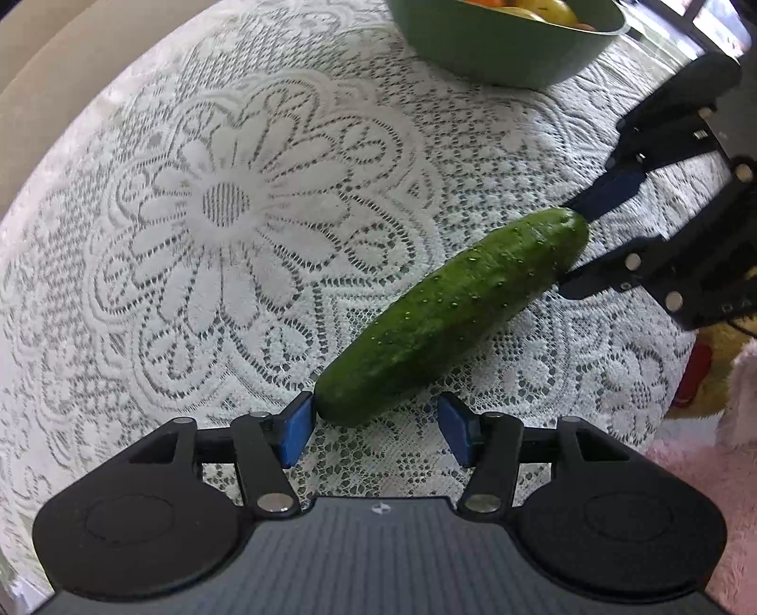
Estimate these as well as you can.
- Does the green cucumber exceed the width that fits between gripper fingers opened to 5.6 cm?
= No.
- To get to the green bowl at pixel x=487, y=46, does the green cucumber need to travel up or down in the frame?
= up
